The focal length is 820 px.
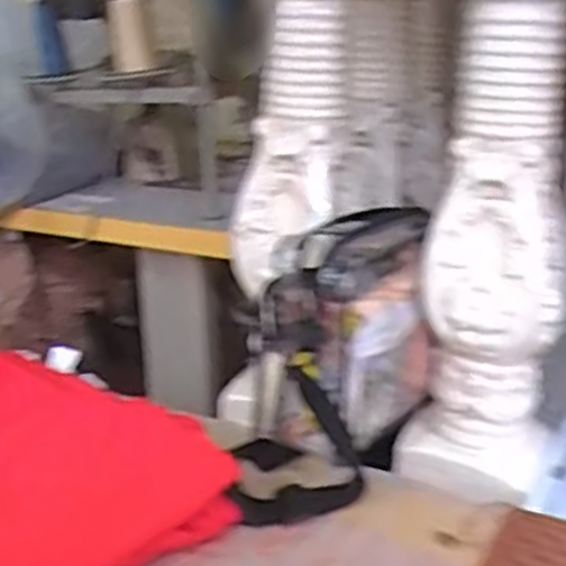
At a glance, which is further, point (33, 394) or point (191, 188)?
point (191, 188)

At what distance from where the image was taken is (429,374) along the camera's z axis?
0.818 metres

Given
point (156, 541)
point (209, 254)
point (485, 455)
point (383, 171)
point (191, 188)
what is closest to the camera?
point (156, 541)

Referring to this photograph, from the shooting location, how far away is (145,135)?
1.284 meters

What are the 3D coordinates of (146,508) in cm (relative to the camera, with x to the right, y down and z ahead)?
(-10.3, 16.9, 62.9)

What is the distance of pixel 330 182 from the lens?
0.799 m

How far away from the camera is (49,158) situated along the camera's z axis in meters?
1.199

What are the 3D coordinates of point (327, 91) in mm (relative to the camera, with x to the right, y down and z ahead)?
(44, -191, 808)

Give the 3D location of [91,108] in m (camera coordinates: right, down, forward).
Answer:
(-0.272, -0.248, 1.144)

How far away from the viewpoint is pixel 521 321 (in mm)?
724

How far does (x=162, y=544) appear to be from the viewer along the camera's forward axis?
24.65 inches

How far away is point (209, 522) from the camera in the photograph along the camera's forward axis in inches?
25.50

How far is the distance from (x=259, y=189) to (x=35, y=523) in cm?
38.0

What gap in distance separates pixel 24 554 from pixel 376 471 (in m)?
0.306

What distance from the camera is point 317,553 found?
638 millimetres

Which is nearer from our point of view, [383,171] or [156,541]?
[156,541]

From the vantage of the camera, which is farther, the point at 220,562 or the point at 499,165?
the point at 499,165

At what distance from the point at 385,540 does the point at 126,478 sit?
20.5 centimetres

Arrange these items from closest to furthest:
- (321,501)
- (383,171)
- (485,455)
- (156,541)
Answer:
(156,541)
(321,501)
(485,455)
(383,171)

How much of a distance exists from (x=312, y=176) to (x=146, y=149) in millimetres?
589

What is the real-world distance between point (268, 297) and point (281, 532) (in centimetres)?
20.3

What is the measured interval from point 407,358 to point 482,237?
159mm

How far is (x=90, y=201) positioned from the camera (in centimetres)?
127.3
